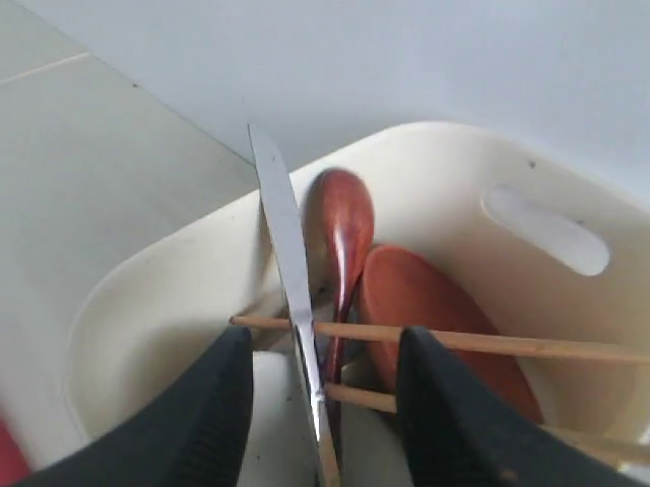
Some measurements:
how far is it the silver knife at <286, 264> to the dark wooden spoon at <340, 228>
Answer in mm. 37 millimeters
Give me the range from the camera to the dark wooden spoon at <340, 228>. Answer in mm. 256 millimeters
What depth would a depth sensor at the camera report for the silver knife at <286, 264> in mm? 236 millimeters
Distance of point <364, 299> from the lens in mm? 252 millimeters
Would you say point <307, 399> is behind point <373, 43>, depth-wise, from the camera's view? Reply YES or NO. NO
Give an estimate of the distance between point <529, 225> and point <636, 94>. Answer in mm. 93 millimeters
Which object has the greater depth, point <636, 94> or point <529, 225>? point <529, 225>
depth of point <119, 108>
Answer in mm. 569 millimeters
